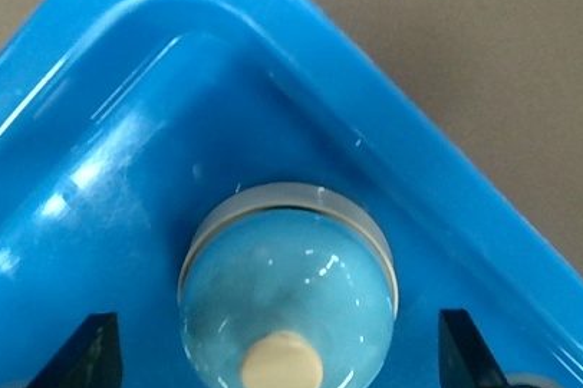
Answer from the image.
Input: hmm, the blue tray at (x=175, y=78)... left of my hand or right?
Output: Left
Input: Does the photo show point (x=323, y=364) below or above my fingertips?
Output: Below
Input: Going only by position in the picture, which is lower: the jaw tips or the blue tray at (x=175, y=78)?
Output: The jaw tips
